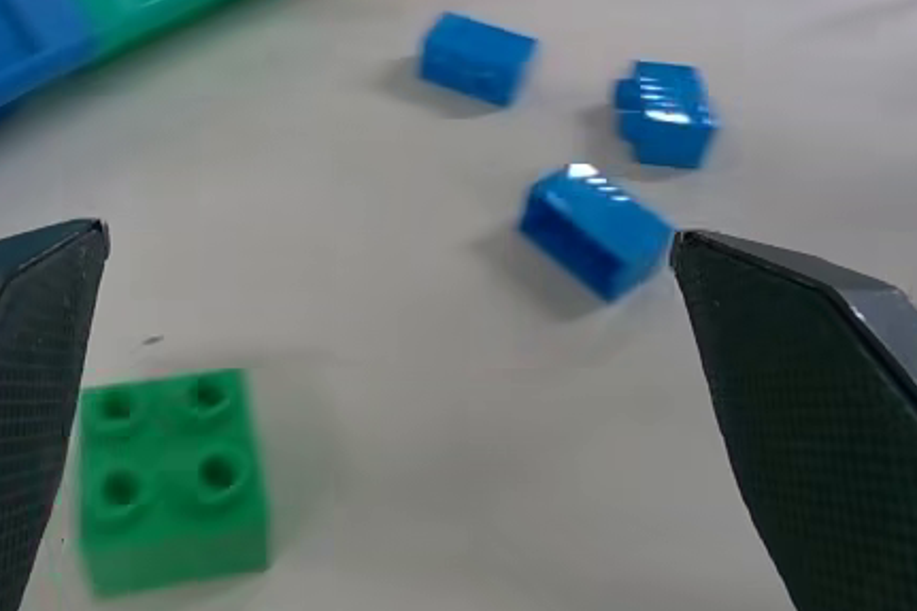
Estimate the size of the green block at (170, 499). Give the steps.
True size ≈ 3.4 cm
Endpoints: (155, 382), (181, 582)
Apparent size = √((181 - 155)² + (582 - 382)²) = 202 px
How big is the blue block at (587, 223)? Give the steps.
True size ≈ 3.4 cm
Endpoints: (538, 183), (651, 274)
Apparent size = √((651 - 538)² + (274 - 183)²) = 145 px
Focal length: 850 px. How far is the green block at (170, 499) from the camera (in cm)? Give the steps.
Distance from the camera = focal length · true size / apparent size = 850 · 3.4 / 202 = 14.3 cm
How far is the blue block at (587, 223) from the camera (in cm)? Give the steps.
Distance from the camera = focal length · true size / apparent size = 850 · 3.4 / 145 = 19.9 cm
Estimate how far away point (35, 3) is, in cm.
21.2
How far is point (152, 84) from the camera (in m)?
0.254
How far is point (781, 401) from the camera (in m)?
0.079
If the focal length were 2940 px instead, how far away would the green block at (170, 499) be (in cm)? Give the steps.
Distance from the camera = focal length · true size / apparent size = 2940 · 3.4 / 202 = 49.5 cm
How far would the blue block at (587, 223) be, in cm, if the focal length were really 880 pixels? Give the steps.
Distance from the camera = focal length · true size / apparent size = 880 · 3.4 / 145 = 20.6 cm
